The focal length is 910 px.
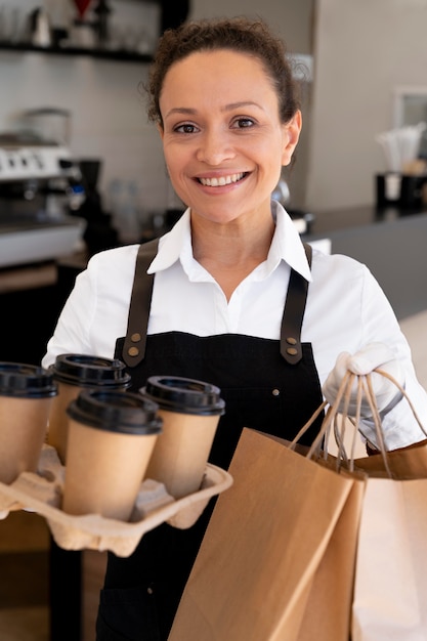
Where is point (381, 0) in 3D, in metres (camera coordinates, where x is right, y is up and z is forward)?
(1.10, 2.11, 5.98)

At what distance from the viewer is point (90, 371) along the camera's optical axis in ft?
3.57

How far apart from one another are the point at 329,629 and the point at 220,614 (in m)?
0.14

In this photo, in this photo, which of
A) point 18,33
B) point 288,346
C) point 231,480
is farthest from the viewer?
point 18,33

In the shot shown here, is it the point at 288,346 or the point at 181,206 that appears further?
the point at 181,206

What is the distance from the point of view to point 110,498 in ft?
3.00

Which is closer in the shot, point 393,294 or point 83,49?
point 393,294

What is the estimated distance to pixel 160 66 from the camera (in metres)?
1.45

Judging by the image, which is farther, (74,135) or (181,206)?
(74,135)

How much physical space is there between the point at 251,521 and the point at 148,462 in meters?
0.17

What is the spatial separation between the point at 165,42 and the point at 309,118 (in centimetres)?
503

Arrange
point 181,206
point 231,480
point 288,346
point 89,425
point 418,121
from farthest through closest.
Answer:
point 418,121 > point 181,206 > point 288,346 > point 231,480 > point 89,425

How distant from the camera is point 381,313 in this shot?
4.67ft

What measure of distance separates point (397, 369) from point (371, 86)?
529cm

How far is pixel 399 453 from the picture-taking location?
1.17 metres

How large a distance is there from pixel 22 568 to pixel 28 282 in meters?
1.24

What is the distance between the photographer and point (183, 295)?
4.71 feet

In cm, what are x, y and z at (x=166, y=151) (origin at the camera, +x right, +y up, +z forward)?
(-7, 26, 138)

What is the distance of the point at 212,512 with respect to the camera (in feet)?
4.31

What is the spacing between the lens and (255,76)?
136 cm

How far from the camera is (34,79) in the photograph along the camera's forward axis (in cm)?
531

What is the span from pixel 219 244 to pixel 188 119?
216mm

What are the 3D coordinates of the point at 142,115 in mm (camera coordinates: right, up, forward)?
(-474, 1378, 6102)
